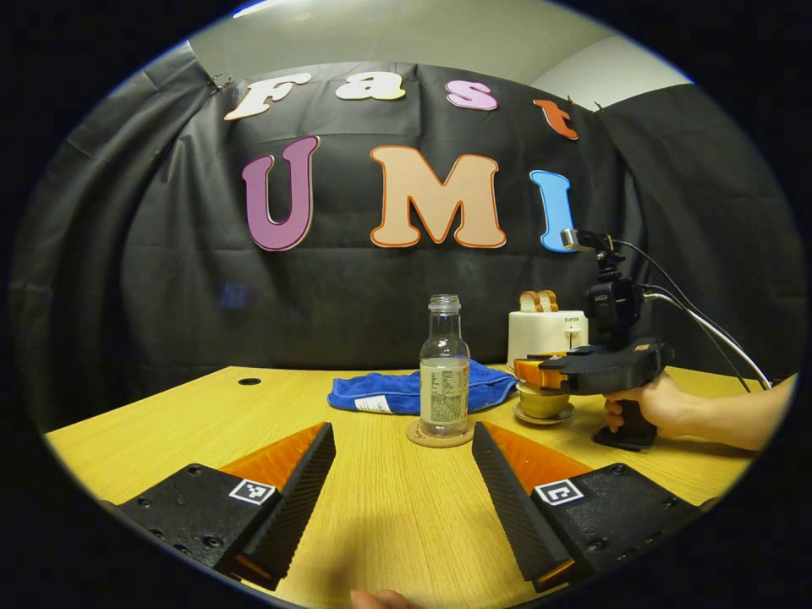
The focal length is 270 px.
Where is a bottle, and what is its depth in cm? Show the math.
Location: (445, 352)
Edge pixels: (419, 365), (469, 365)
Size in the image = 469 - 419 = 50 px
True size ≈ 5.8 cm
Distance from the camera = focal length × true size / size in the image = 270 × 5.8 / 50 = 31.3 cm
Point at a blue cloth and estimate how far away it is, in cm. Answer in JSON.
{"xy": [491, 381], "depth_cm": 44.6}
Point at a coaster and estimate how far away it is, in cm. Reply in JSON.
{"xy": [437, 442], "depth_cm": 28.9}
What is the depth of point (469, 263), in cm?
63.8
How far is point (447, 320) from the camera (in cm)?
31.8
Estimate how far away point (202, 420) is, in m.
0.286
